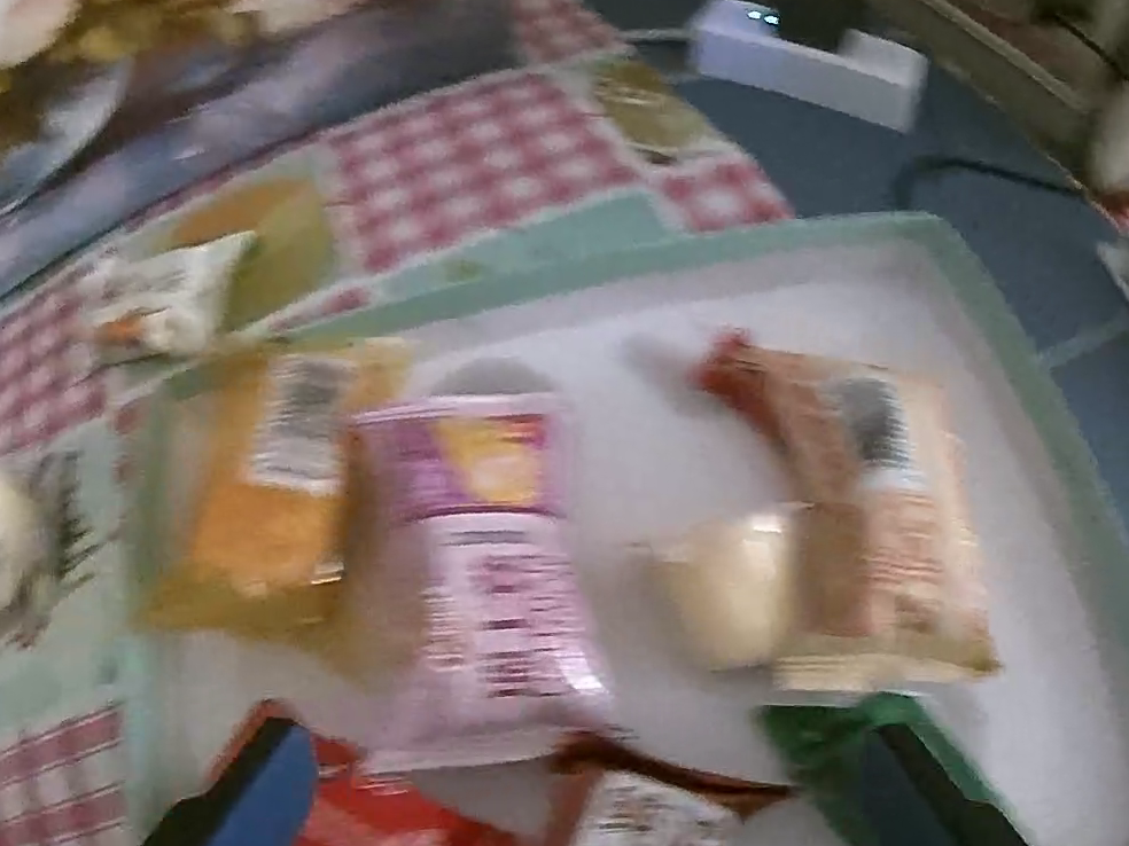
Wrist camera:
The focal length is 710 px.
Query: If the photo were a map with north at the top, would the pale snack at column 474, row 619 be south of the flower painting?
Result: Yes
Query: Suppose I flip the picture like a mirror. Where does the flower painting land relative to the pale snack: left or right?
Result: Right
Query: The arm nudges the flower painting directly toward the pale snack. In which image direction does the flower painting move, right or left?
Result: Right
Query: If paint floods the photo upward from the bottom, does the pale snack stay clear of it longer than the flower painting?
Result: No
